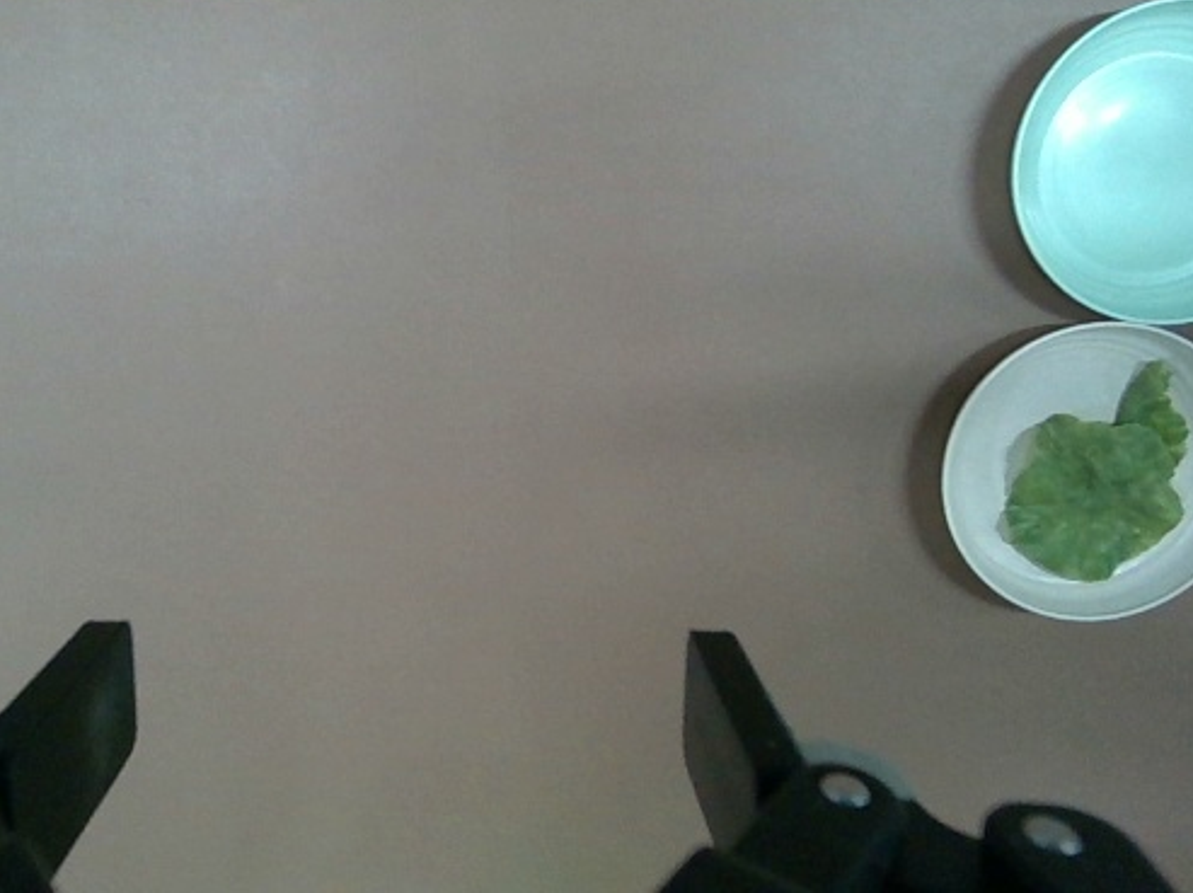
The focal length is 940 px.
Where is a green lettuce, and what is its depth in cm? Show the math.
Location: (1094, 499)
Edges: (1066, 414), (1140, 553)
Size in the image = √((1140 − 1066)² + (553 − 414)²) = 157 px
True size ≈ 10.6 cm
Depth = focal length × true size ÷ size in the image = 940 × 10.6 ÷ 157 = 63.5 cm
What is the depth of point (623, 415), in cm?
61.9
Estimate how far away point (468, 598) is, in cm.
63.8
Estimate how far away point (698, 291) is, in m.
0.61
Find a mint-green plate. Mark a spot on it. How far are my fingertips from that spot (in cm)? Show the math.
Where the fingertips would meet: pixel (410, 677), depth ≈ 16.4 cm
Mint-green plate: pixel (1126, 141), depth ≈ 58.1 cm
Forward = object depth − fingertip depth = 58.1 − 16.4 = 41.7 cm
Right of the fingertips ≈ 42.1 cm
Down from the fingertips ≈ -17.5 cm
Total distance = √(forward² + right² + down²) = √(41.7² + 42.1² + (-17.5)²) = 61.8 cm
